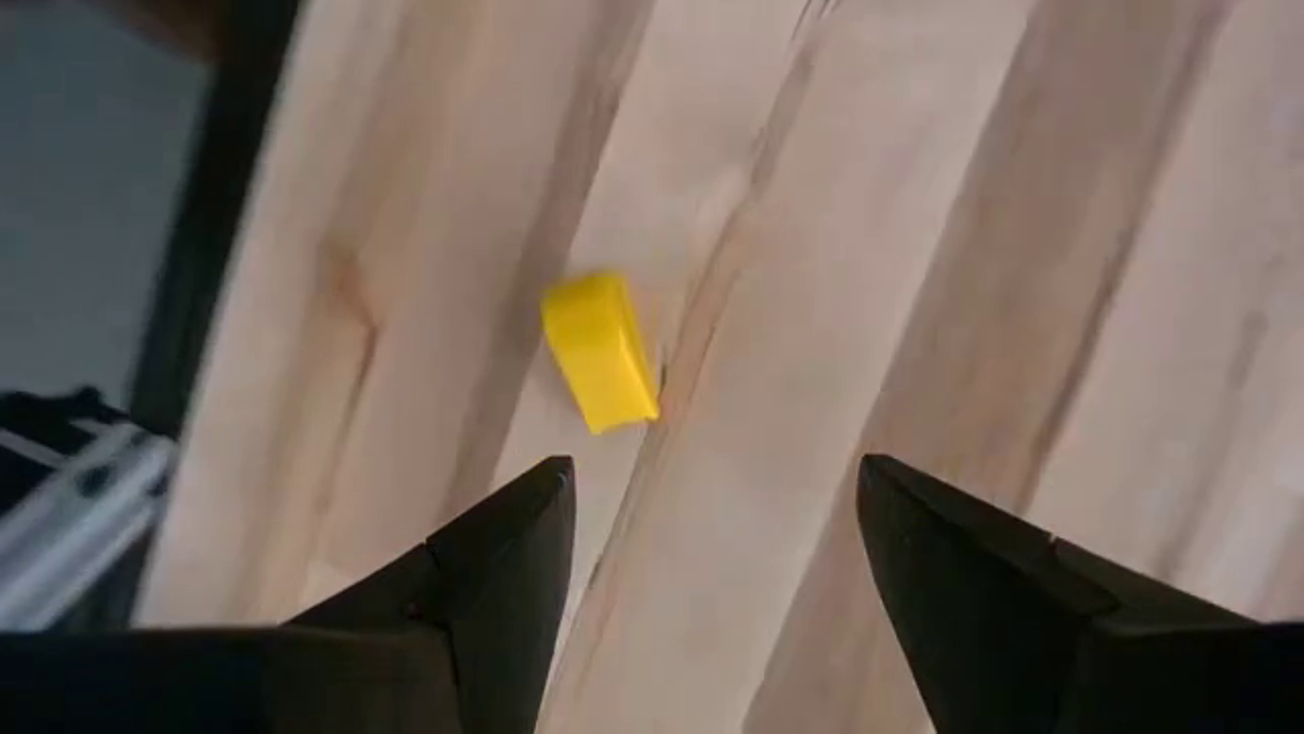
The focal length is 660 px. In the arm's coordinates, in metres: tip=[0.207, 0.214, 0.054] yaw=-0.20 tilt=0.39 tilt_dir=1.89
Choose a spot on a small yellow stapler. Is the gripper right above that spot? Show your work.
Small yellow stapler: at (600, 353)
Spot straight below the gripper: (754, 432)
Gap right in the image: about -0.036 m
Gap up in the image: about 0.021 m
Image right, in the arm's axes = (cos(yaw), sin(yaw)) = (cos(-0.20), sin(-0.20)) = (0.980, -0.199)
Image up, in the arm's axes = (-sin(yaw), cos(yaw)) = (0.199, 0.980)
Move = gap right * image right + gap up * image up = -0.036 * (0.980, -0.199) + 0.021 * (0.199, 0.980) = (-0.031, 0.028) m
Target = tip + move = (0.207, 0.214) + (-0.031, 0.028) = (0.176, 0.242) m
Length of the move = sqrt((-0.031)^2 + 0.028^2) = 0.042 m
Lined up (within 0.02 m)? 0.042 >= 0.02, so no
